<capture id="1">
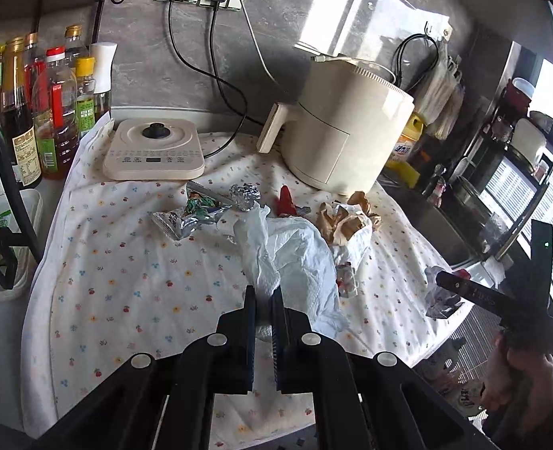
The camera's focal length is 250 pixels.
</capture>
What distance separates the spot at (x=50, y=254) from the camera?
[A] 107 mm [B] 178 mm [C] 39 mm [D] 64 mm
B
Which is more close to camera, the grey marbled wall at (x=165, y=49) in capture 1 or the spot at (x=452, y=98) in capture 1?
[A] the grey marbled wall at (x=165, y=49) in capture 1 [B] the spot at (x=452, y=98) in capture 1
A
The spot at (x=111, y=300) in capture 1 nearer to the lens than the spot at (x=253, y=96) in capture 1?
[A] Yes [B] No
A
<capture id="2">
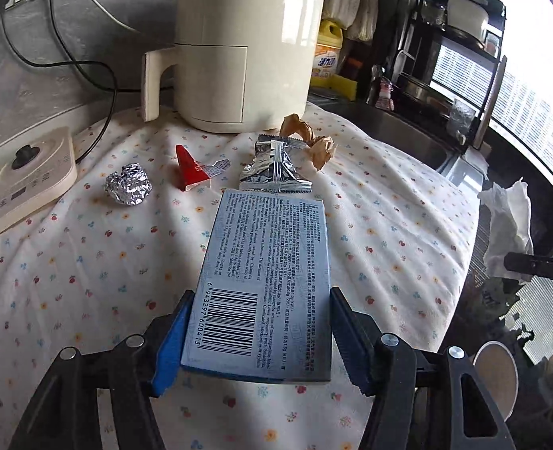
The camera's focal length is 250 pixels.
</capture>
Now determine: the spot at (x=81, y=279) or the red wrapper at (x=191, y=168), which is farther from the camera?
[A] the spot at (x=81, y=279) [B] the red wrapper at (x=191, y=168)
B
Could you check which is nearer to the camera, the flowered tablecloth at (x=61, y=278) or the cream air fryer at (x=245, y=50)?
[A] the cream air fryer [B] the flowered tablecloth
B
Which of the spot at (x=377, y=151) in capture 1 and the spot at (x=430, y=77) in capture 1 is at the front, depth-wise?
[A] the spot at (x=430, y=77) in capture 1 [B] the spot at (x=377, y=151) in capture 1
B
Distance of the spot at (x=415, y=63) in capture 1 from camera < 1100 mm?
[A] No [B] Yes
B
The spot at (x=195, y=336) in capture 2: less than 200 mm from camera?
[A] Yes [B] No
A
